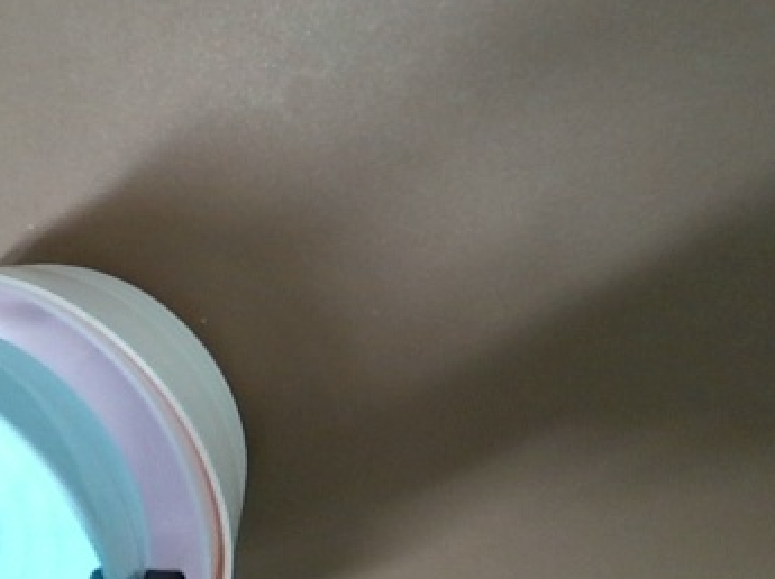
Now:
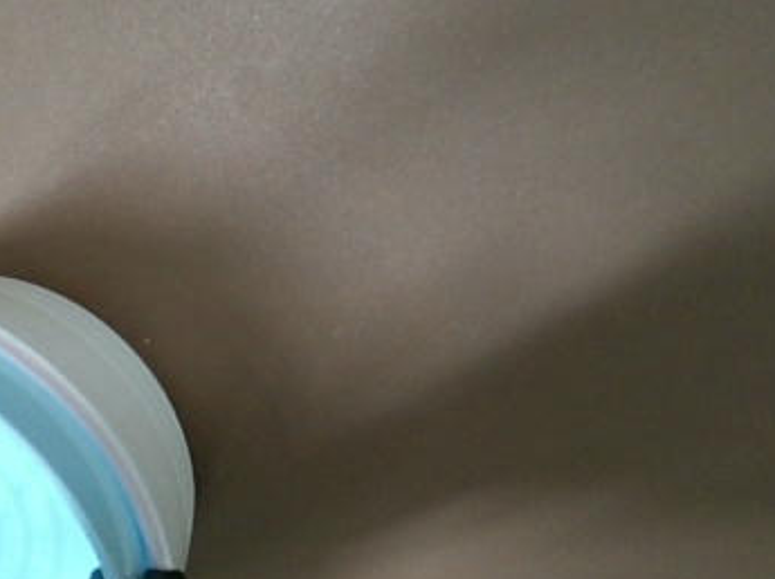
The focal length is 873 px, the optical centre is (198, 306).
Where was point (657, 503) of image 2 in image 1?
[663, 464]
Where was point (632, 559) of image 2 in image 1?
[641, 515]
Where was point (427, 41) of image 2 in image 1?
[460, 54]
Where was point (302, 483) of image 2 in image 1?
[343, 449]
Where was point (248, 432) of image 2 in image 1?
[295, 403]
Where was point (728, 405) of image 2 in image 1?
[726, 375]
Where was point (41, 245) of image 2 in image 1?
[109, 235]
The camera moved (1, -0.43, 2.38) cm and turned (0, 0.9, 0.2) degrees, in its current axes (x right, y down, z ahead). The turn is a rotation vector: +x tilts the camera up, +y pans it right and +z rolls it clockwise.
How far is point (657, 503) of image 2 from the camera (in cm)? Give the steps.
Match in image 1: (663, 464)
Lens distortion: small
With the camera's turn undone = (663, 464) rotated by (0, -0.9, -0.2) degrees = (646, 461)
Disparity in y = 461 - 503 = -42 px
Pixels from centre = 461 - 306 = 155 px
Depth = (focal length * move down - pixels from centre * move ahead) / disparity = (873 * (-0.43) - 155 * 2.38) / (-42) = (-375.39 - 368.9) / (-42) = -744.29 / (-42) = 17.7 cm
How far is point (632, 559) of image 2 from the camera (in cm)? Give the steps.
Match in image 1: (641, 515)
Lens distortion: small
With the camera's turn undone = (641, 515) rotated by (0, -0.9, -0.2) degrees = (625, 512)
Disparity in y = 512 - 559 = -47 px
Pixels from centre = 512 - 306 = 206 px
Depth = (focal length * move down - pixels from centre * move ahead) / disparity = (873 * (-0.43) - 206 * 2.38) / (-47) = (-375.39 - 490.28) / (-47) = -865.67 / (-47) = 18.4 cm
